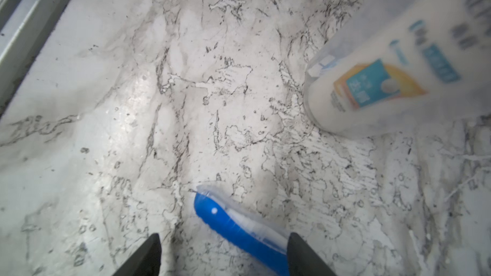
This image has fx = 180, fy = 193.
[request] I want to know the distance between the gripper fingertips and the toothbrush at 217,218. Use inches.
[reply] ~0.6 in
